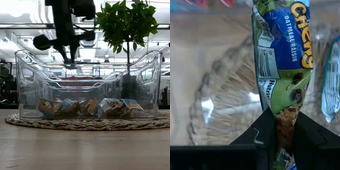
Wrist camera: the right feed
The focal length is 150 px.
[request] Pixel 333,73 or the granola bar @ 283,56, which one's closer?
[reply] The granola bar @ 283,56
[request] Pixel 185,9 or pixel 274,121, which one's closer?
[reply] Pixel 274,121
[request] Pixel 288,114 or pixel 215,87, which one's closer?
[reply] Pixel 288,114
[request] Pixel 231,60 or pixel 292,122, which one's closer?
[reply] Pixel 292,122
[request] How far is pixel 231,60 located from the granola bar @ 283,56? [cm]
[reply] 16.1 cm
